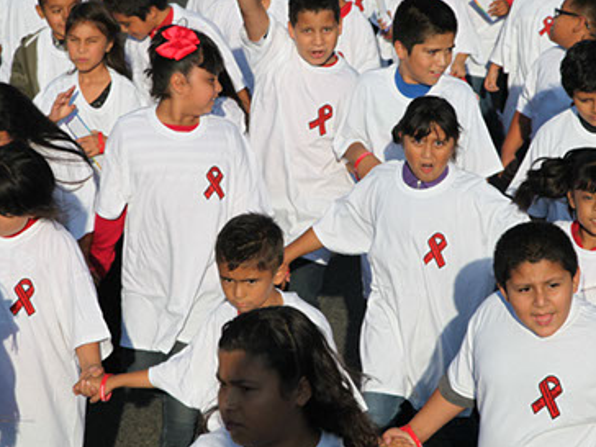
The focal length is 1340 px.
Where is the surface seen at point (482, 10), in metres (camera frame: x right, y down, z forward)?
(1.34, -1.55, 9.76)

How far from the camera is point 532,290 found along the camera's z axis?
453cm

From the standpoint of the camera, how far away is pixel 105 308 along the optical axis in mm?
6816

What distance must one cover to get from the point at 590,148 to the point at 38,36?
329cm

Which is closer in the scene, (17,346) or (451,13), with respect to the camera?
(17,346)

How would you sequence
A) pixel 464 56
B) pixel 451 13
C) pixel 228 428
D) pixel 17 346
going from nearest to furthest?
pixel 228 428, pixel 17 346, pixel 451 13, pixel 464 56

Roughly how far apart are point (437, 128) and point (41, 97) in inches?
93.0

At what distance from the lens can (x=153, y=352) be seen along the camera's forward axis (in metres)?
6.17

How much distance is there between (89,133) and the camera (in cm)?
680

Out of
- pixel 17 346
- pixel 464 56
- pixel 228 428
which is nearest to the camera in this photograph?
pixel 228 428

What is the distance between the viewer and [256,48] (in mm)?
7220

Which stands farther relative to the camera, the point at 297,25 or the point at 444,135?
the point at 297,25

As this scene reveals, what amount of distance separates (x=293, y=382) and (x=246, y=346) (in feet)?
0.55

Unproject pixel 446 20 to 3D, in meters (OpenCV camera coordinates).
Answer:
(0.73, -1.00, 6.57)

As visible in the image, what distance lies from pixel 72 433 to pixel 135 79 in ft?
8.40

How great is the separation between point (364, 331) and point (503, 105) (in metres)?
4.82

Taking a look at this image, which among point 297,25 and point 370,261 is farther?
point 297,25

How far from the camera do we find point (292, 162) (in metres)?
7.02

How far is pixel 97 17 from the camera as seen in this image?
667cm

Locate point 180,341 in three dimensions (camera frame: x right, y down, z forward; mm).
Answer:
(-532, 536, 6131)

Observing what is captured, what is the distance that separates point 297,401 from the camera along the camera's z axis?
3.66m

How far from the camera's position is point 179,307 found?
19.9 feet

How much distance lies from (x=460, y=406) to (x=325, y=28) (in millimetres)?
2699
